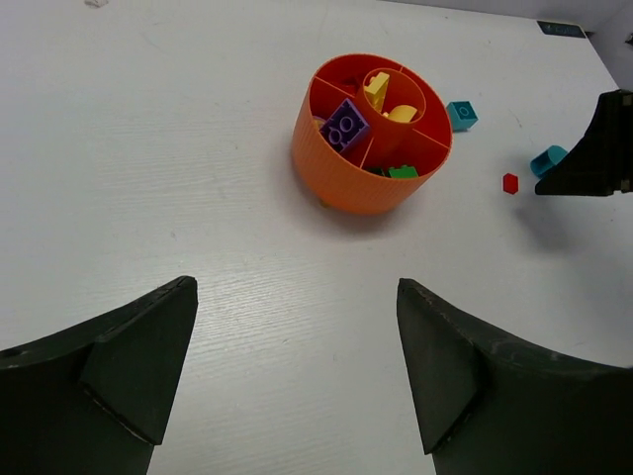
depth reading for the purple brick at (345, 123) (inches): 13.6
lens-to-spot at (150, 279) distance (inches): 13.6
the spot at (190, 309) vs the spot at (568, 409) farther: spot at (190, 309)
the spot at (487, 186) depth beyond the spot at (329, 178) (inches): 5.7
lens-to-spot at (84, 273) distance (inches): 13.1
